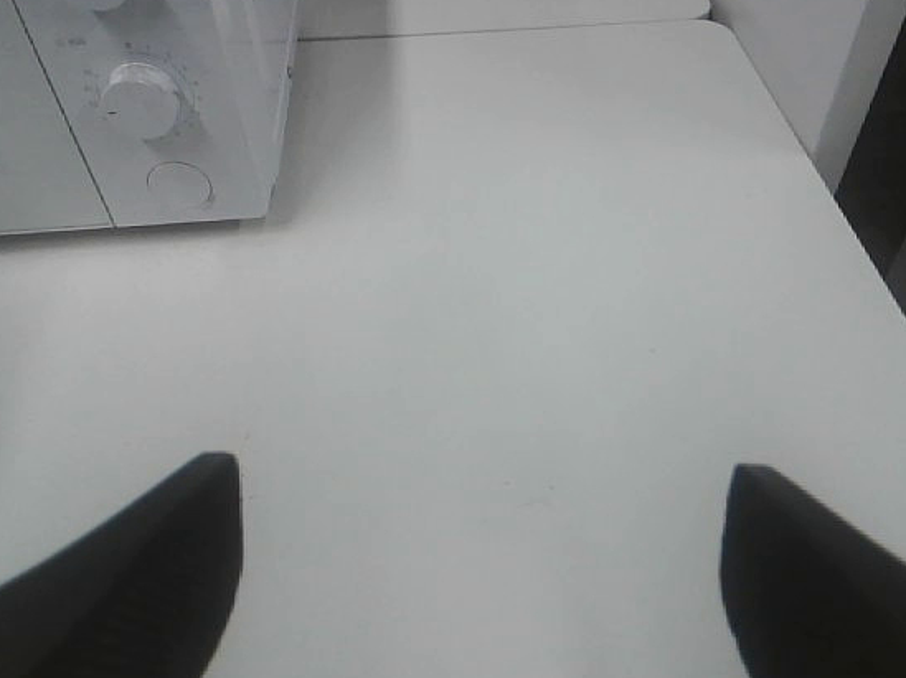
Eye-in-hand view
**How far does the hand have to reach forward to get level with the microwave located at (61, 119)?**
35.1 cm

**I need to center on the microwave located at (61, 119). Shift left or right?**
left

